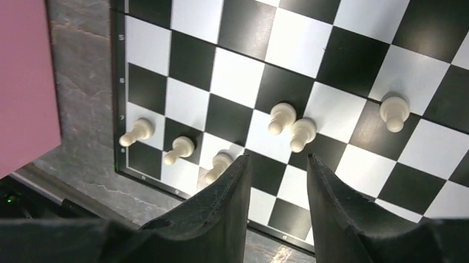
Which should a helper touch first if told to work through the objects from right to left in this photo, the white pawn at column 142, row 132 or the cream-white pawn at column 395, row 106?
the cream-white pawn
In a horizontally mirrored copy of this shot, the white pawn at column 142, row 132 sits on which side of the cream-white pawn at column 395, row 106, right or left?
right
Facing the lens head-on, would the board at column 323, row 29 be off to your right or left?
left
